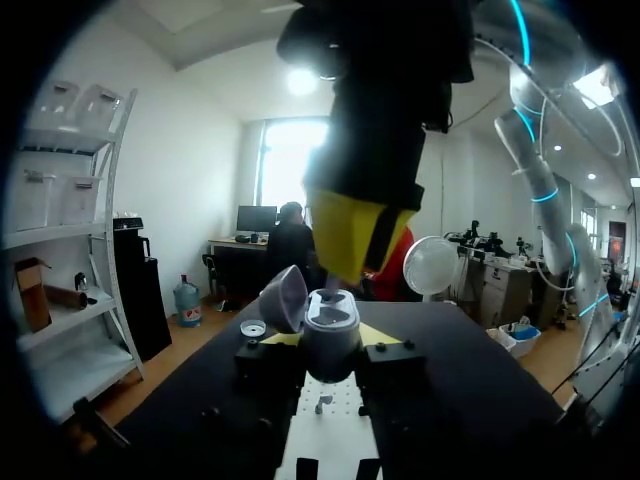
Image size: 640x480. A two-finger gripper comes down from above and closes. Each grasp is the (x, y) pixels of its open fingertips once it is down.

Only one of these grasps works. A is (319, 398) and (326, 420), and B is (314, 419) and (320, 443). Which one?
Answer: A

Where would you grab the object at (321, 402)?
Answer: [[304, 405], [343, 411]]

